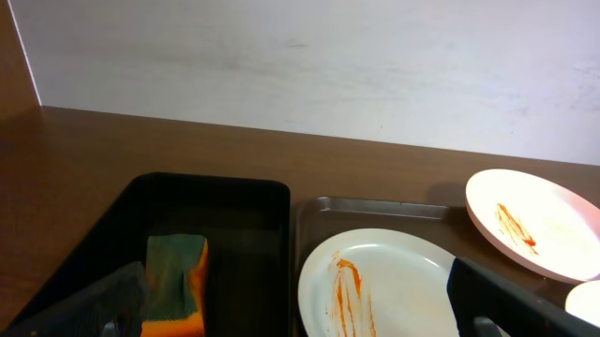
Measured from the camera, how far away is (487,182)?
442 mm

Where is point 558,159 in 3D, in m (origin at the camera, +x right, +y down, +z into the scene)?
(0.545, -0.020, 0.639)

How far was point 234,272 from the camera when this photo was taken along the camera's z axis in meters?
0.304

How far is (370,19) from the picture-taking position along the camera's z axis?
524 mm

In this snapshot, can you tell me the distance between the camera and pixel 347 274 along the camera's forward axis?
1.032 ft

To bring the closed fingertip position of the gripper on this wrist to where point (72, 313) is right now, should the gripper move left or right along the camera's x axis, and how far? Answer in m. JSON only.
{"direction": "left", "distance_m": 0.049}

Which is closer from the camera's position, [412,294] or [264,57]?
[412,294]

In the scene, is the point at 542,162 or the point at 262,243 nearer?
the point at 262,243

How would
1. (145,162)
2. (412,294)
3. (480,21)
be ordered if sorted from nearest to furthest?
(412,294), (145,162), (480,21)

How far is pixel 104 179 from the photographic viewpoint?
1.386 feet

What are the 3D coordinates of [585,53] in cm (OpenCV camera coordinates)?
(50.3, -20.4, 53.4)

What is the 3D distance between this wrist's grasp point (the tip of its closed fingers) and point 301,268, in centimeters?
23.1

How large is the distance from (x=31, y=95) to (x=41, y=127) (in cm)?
13.1

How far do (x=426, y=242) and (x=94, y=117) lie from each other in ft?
2.121

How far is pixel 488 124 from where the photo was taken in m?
0.607

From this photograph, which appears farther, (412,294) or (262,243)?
(262,243)

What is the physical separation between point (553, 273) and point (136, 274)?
41.0 centimetres

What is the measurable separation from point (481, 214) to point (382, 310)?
8.03 inches

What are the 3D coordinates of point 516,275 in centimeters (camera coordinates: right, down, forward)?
(24.0, 11.9, 33.6)

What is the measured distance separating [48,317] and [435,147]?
26.32 inches

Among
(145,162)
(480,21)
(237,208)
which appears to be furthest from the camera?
(480,21)

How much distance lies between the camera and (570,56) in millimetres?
538

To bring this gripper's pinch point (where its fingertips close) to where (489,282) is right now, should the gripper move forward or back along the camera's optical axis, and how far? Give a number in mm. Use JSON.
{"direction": "back", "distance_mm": 18}

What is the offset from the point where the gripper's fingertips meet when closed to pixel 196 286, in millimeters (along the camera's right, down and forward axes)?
(-87, 65, 159)

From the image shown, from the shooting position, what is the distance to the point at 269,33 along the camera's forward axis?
546mm

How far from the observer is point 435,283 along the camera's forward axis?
0.316 meters

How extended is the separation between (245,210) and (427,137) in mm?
425
